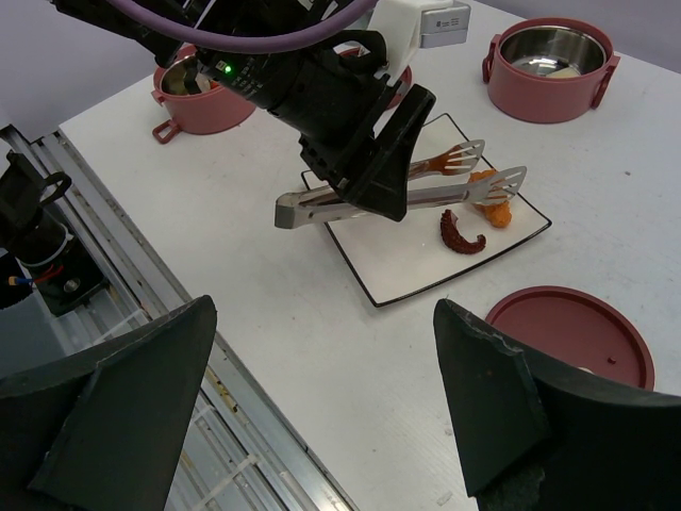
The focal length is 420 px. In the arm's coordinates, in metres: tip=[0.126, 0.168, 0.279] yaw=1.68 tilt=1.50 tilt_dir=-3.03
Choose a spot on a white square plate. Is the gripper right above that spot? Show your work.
White square plate: pixel (394, 256)
Where the gripper would land: (371, 453)
Error right in the picture: about 0.034 m
Error up in the picture: about 0.200 m
Picture right, in the arm's axes = (cos(yaw), sin(yaw)) = (cos(1.68), sin(1.68)) = (-0.109, 0.994)
Picture up, in the arm's axes = (-sin(yaw), cos(yaw)) = (-0.994, -0.109)
Move = error right * picture right + error up * picture up = 0.034 * (-0.109, 0.994) + 0.200 * (-0.994, -0.109) = (-0.203, 0.012) m
Goal = tip + move = (0.126, 0.168) + (-0.203, 0.012) = (-0.077, 0.180) m
Length of the move = sqrt((-0.203)^2 + 0.012^2) = 0.203 m
Lined up (within 0.02 m)? 0.203 >= 0.02, so no
